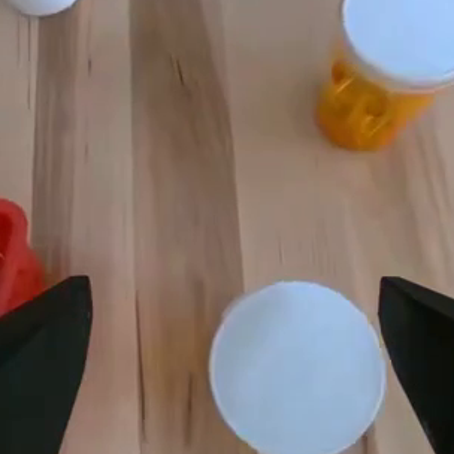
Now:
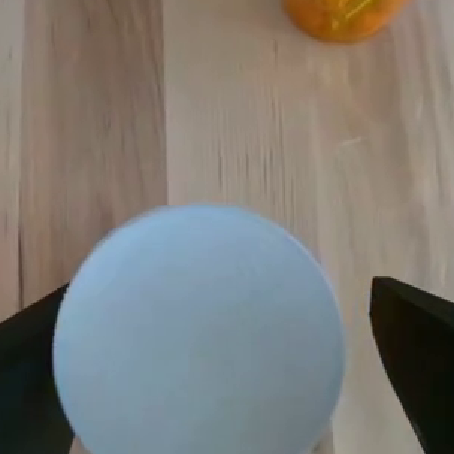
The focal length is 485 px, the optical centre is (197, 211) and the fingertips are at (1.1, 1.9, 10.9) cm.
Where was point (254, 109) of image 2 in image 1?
[303, 203]
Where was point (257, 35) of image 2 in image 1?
[302, 151]
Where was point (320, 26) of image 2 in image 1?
[348, 142]
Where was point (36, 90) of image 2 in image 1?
[143, 193]
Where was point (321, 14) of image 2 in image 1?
[349, 134]
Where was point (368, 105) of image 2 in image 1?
[386, 195]
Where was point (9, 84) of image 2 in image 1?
[123, 189]
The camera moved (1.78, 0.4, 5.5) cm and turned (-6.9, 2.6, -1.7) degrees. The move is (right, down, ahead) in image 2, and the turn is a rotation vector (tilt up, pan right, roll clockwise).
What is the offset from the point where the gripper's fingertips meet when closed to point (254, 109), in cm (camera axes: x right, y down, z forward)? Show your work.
In image 1: (303, 203)
Lens distortion: small
Corrected for the turn = (303, 203) rotated by (6.9, -2.6, 1.7) degrees = (282, 147)
Shift in y = 147 - 109 = 38 px
Pixels from centre = 147 - 211 = -64 px
Depth = (focal length · move down - pixels from centre · move ahead) / shift = (485 · 0.4 - (-64) · 5.5) / 38 = (194 - (-352)) / 38 = 546 / 38 = 14.4 cm
Right of the camera = (x - centre x) · depth / focal length = (254 - 197) · 14.4 / 485 = 1.7 cm
Down from the camera = (y - centre y) · depth / focal length = (109 - 211) · 14.4 / 485 = -3.0 cm
Offset = (right, down, depth) - fingertips = (1.7, -3.0, 14.4) - (1.1, 1.9, 10.9) = (0.6, -4.9, 3.5) cm
Between the fingers? no
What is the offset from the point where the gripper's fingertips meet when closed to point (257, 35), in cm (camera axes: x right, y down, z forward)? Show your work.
In image 1: (302, 151)
Lens distortion: small
Corrected for the turn = (302, 151) rotated by (6.9, -2.6, 1.7) degrees = (284, 94)
Shift in y = 94 - 35 = 59 px
Pixels from centre = 94 - 211 = -117 px
Depth = (focal length · move down - pixels from centre · move ahead) / shift = (485 · 0.4 - (-117) · 5.5) / 59 = (194 - (-643.5)) / 59 = 837.5 / 59 = 14.2 cm
Right of the camera = (x - centre x) · depth / focal length = (257 - 197) · 14.2 / 485 = 1.8 cm
Down from the camera = (y - centre y) · depth / focal length = (35 - 211) · 14.2 / 485 = -5.2 cm
Offset = (right, down, depth) - fingertips = (1.8, -5.2, 14.2) - (1.1, 1.9, 10.9) = (0.7, -7.1, 3.3) cm
Between the fingers? no
